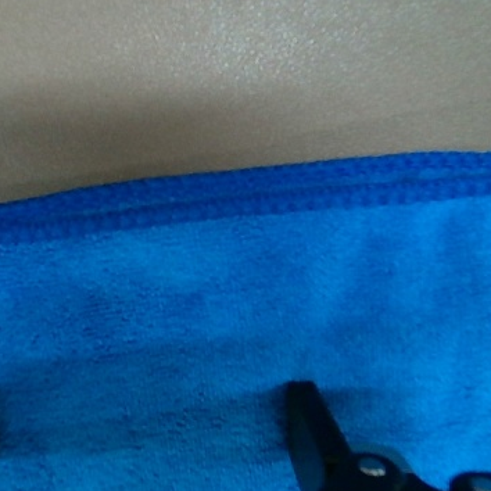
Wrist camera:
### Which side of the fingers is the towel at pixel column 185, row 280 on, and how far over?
0.013 m to the right.

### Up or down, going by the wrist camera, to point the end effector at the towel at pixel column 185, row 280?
Up.

